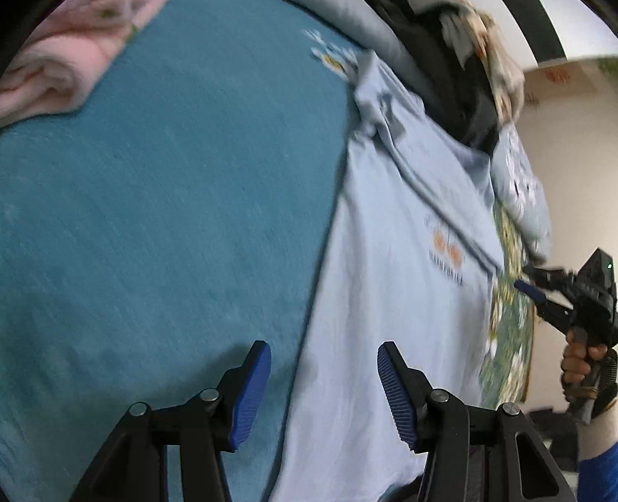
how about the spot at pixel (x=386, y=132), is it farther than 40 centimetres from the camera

No

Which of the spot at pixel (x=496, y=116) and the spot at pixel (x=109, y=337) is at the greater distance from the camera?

The spot at pixel (x=496, y=116) is further.

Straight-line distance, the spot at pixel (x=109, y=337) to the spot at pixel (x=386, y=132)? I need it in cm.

About 26 centimetres apart.

